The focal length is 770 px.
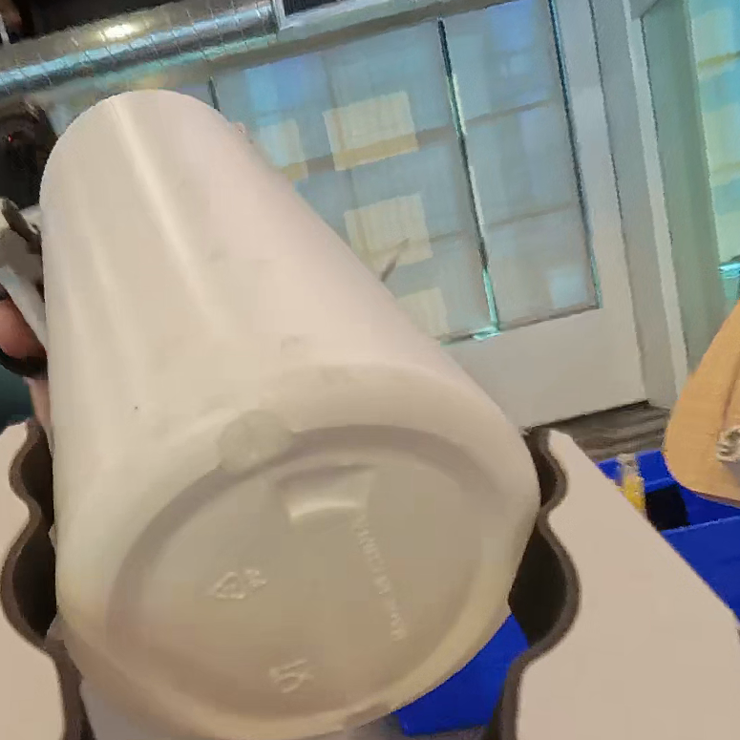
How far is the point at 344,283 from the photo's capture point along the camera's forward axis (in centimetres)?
12.1

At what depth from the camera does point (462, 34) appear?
5399 millimetres

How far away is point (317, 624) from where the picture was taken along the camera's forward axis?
0.339ft

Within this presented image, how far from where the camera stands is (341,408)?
0.304ft

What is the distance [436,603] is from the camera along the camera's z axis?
109mm

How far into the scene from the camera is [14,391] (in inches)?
147.87

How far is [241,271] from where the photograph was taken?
120 mm

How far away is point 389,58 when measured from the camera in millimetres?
5347

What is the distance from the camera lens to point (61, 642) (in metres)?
0.098
